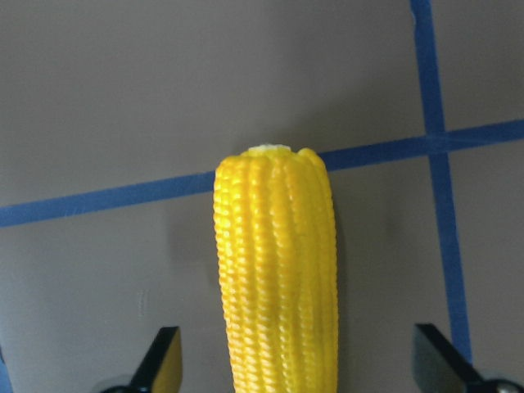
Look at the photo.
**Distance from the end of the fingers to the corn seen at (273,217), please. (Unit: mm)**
54 mm

